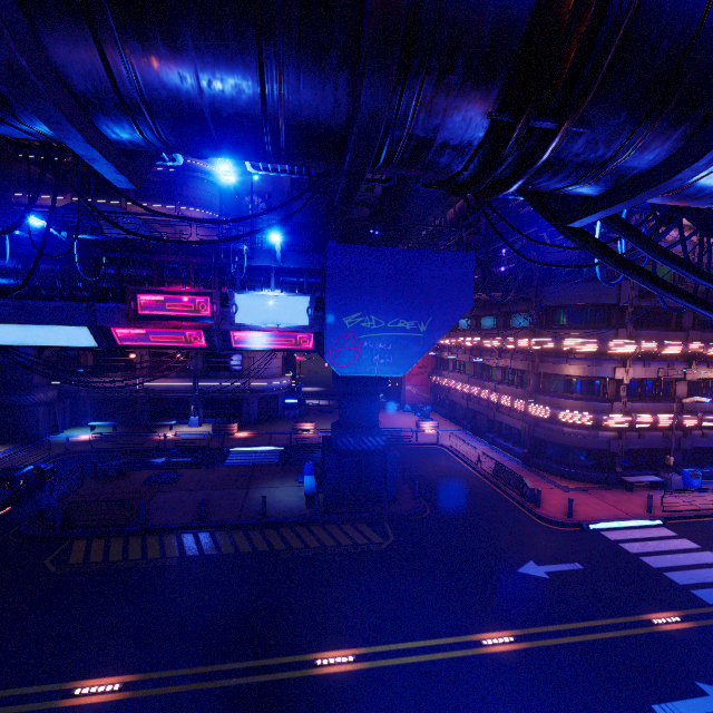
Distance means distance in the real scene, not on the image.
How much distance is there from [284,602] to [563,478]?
66.2 ft

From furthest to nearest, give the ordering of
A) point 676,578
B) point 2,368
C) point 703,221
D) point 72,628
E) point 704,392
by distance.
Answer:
point 2,368 > point 704,392 > point 676,578 > point 72,628 > point 703,221

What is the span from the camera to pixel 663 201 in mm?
2914

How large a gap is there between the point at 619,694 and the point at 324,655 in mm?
8060

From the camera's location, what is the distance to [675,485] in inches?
880

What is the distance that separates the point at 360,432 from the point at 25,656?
1459cm

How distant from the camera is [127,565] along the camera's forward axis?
46.9 ft

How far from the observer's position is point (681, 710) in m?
9.20

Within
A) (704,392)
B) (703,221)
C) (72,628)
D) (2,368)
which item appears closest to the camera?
(703,221)

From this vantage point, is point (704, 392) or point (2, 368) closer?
point (704, 392)

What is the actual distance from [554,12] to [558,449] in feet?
92.2

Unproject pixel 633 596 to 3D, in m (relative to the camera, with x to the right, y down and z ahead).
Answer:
(10.32, 8.95, 13.29)

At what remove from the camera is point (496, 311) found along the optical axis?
31.0 m

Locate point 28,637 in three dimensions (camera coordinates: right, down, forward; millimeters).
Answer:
(-9965, 8544, 10828)

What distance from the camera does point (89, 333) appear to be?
15680 mm

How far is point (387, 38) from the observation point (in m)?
1.47

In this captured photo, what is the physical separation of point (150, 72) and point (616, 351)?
2682cm

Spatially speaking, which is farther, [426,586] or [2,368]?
[2,368]

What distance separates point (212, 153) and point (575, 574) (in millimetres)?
18658

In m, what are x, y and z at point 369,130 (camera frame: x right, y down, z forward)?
(0.06, -1.13, 1.79)

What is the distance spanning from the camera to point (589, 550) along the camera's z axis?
1614 centimetres

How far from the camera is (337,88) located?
1.83 meters

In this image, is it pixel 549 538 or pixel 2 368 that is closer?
pixel 549 538
